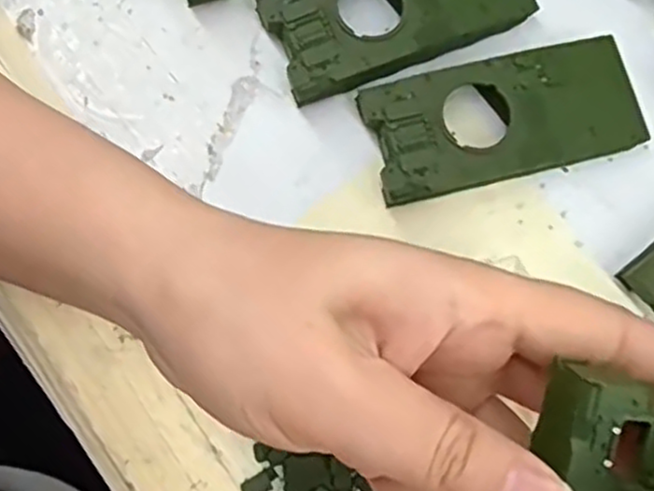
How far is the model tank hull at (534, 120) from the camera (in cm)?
27.8
